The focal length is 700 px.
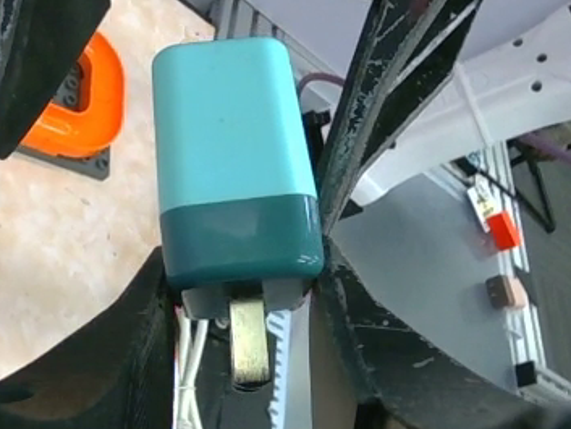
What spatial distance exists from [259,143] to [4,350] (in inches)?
14.99

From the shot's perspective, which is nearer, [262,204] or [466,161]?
[262,204]

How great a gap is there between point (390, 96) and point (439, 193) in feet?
2.587

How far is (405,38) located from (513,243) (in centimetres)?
90.5

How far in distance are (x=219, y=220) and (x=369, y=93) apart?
4.9 centimetres

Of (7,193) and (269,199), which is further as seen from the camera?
(7,193)

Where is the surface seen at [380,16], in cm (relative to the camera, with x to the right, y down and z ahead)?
(1.9, -4.1, 14.3)

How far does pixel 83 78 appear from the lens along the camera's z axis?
0.553 m

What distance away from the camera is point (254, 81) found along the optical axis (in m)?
0.126

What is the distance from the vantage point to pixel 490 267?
968mm

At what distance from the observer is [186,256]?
11.4 centimetres

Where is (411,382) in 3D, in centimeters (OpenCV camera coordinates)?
(1.4, 1.8, 7.9)

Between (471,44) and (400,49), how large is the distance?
2.358 ft

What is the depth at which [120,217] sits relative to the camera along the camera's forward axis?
0.553 meters

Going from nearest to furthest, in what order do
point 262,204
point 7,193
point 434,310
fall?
point 262,204, point 7,193, point 434,310

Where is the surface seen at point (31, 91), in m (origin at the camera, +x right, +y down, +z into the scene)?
(-0.060, -0.029, 0.161)

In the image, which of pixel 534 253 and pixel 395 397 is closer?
pixel 395 397

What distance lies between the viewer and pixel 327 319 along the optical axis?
10.3 centimetres

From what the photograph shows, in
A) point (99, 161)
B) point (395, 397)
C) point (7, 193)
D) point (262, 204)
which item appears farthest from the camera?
point (99, 161)

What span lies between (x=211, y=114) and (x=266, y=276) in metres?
0.030

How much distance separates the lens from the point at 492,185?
1.070m

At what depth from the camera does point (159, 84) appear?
4.96 inches

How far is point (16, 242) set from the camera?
47.9cm
